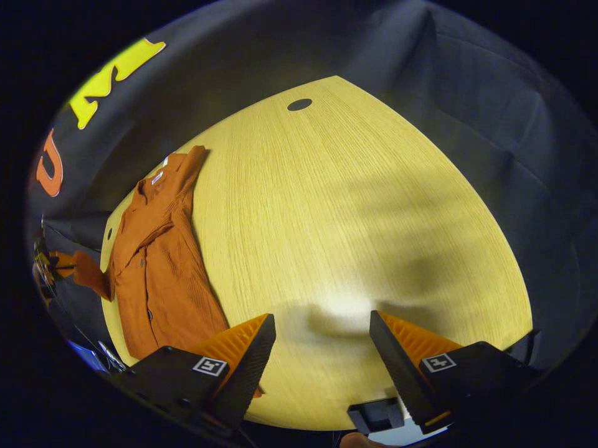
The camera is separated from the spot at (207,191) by 13.7 in.
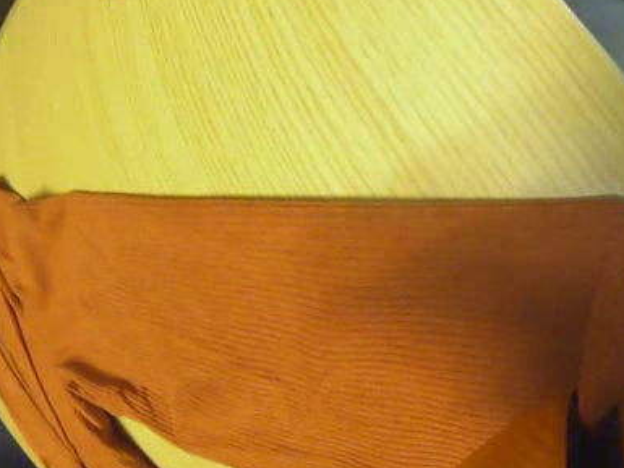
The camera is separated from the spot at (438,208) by 6.2 in.
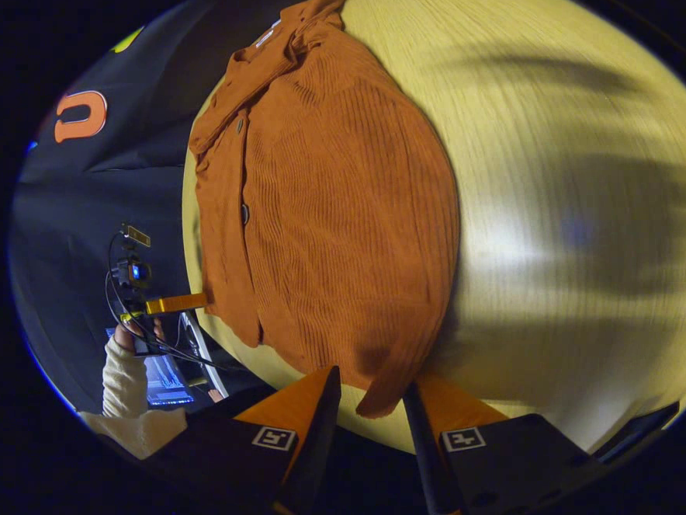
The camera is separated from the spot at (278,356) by 11.0 in.
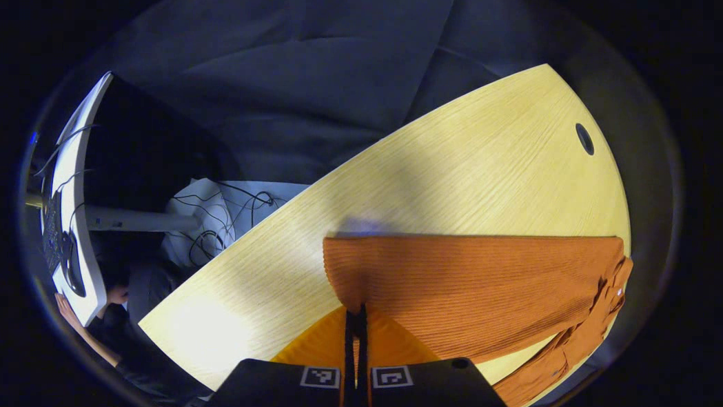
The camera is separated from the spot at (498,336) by 5.1 in.
